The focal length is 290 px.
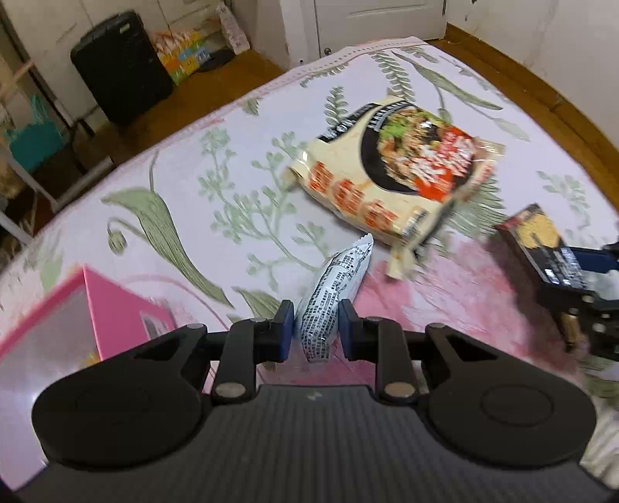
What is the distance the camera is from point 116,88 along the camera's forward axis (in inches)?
38.91

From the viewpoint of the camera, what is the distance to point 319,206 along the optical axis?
264mm

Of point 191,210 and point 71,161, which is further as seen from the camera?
point 71,161

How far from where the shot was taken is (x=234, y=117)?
35.0 cm

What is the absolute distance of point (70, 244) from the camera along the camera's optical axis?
0.292 metres

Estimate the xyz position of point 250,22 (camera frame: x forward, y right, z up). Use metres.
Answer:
(1.137, -0.317, 1.101)

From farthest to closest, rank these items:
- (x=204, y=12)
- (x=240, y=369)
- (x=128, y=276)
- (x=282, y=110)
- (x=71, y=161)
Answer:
(x=204, y=12) > (x=71, y=161) > (x=282, y=110) > (x=128, y=276) > (x=240, y=369)

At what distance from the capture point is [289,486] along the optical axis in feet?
0.115

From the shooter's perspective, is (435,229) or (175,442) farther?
(435,229)

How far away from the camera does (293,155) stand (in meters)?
0.296

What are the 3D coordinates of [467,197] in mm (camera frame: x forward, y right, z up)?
(231, 138, 38)

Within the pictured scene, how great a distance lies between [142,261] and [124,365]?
9.19 inches

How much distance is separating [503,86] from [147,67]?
1.755 meters

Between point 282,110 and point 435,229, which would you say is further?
point 282,110

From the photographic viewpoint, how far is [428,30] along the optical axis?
1.221 m

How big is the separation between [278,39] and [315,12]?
21.4 cm

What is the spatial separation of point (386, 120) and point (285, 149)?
0.114m

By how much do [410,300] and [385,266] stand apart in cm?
3.5

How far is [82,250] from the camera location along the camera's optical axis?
0.924 feet

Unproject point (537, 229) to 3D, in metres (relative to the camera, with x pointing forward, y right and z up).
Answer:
(0.179, 0.177, 0.008)

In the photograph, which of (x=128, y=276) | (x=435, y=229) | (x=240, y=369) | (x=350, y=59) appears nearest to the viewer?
(x=240, y=369)

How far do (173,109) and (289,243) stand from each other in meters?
1.271

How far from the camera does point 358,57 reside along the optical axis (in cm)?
38.8
